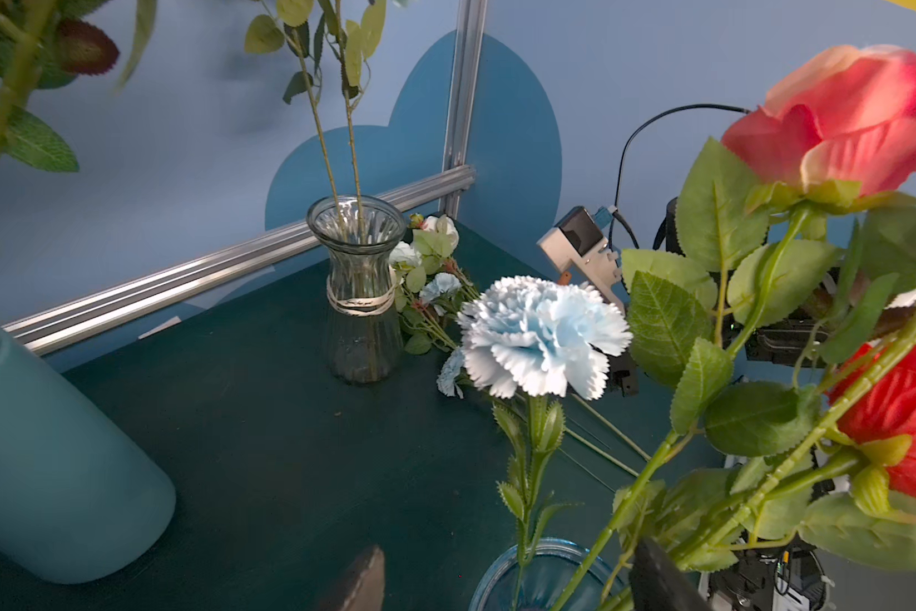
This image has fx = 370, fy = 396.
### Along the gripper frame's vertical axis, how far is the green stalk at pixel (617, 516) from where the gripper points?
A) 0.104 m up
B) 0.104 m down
B) 0.104 m down

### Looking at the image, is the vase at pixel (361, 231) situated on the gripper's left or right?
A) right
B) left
B) left

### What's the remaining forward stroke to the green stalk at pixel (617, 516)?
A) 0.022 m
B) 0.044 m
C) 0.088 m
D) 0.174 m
C) 0.088 m

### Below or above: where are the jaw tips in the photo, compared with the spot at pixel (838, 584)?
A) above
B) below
A) above

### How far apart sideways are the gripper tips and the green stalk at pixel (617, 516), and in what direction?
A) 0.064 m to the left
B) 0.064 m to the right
B) 0.064 m to the right

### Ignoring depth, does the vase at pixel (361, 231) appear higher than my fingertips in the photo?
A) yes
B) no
A) yes

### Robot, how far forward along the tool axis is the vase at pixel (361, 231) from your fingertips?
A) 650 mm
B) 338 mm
B) 338 mm

